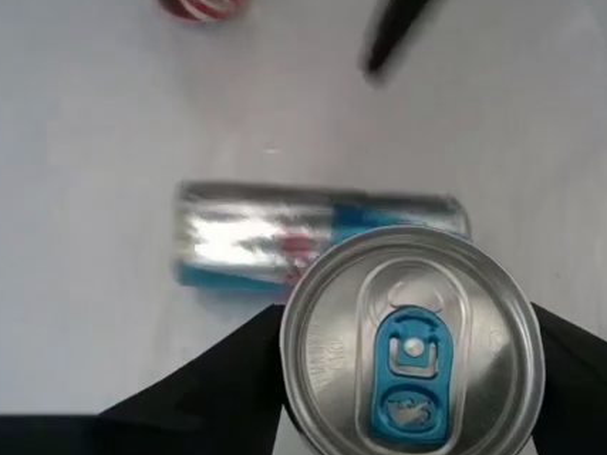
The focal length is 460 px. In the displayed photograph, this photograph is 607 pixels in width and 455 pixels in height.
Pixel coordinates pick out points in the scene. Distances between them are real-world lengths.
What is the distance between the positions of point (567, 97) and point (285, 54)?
198mm

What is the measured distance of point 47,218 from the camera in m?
0.253

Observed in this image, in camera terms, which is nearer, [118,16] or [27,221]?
[27,221]

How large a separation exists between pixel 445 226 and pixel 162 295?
5.65 inches

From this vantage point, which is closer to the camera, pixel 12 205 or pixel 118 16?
pixel 12 205

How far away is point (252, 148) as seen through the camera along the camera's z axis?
27.7cm

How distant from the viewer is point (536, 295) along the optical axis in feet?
0.811

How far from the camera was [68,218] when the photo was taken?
0.253 metres

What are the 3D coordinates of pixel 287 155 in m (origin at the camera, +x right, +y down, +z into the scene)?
(-0.009, -0.042, 0.276)

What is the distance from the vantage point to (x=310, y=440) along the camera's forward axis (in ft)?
0.262

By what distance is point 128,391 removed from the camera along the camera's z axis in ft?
0.719

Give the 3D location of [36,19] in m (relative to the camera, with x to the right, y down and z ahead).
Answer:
(-0.166, -0.130, 0.307)

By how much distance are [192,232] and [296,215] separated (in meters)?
0.045

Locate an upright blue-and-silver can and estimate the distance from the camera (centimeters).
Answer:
(410,356), 8.5 centimeters

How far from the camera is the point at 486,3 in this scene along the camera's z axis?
33.9 centimetres

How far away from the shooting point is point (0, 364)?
222 mm

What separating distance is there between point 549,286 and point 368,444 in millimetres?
214

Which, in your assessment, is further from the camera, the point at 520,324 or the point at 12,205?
the point at 12,205
